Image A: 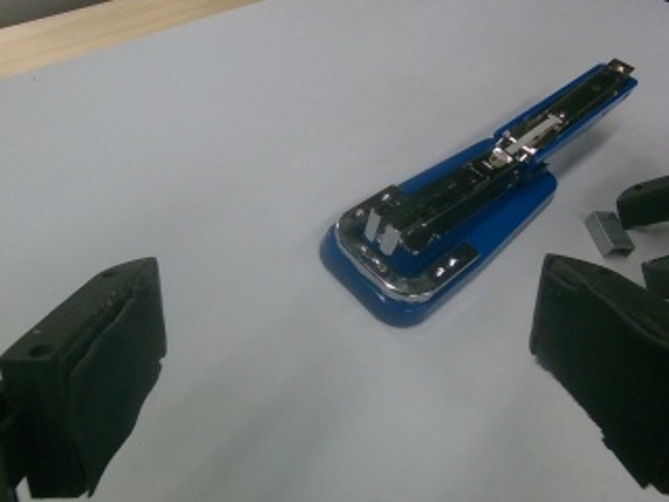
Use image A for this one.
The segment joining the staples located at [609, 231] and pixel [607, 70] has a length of 105 mm.
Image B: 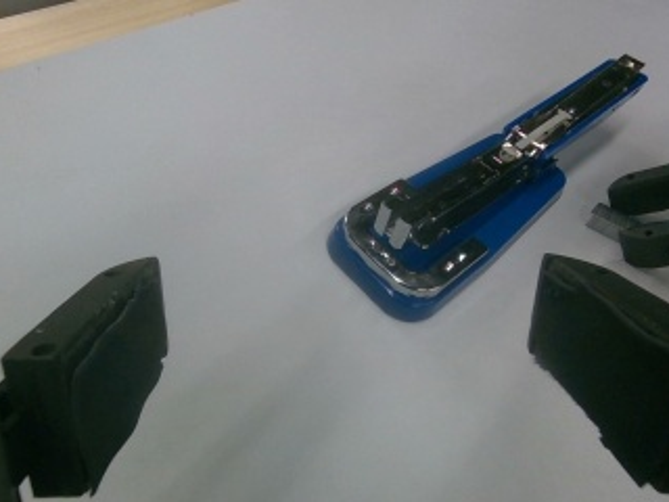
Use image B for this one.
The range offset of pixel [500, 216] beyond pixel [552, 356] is 129 mm.
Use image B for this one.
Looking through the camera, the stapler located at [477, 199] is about 207 mm away.
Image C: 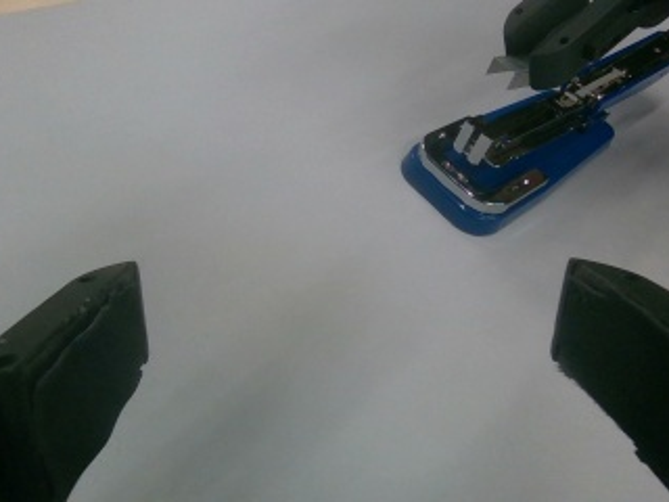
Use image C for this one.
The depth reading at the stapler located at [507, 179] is 218 mm.
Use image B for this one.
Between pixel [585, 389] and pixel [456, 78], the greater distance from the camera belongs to pixel [456, 78].
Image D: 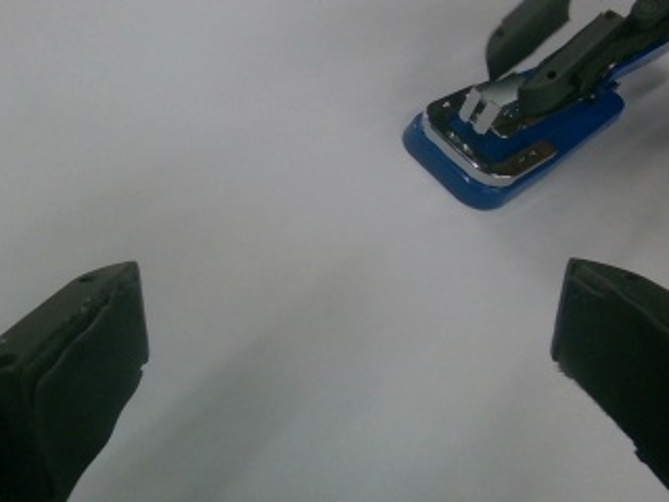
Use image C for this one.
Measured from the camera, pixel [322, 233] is 200 mm away.
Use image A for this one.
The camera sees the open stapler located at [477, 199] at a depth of 211 mm.
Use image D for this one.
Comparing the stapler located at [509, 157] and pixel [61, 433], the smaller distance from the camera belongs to pixel [61, 433].
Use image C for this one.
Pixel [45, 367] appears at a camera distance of 59 mm.
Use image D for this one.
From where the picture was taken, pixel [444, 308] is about 175 mm away.
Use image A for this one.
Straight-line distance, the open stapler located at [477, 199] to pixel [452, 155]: 66 mm.
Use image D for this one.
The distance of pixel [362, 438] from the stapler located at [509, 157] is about 136 mm.
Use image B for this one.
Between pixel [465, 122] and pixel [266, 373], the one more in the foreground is pixel [266, 373].
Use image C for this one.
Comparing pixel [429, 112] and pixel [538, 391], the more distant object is pixel [429, 112].
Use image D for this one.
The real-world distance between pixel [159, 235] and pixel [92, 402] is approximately 105 mm.
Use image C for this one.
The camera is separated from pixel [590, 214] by 241 mm.
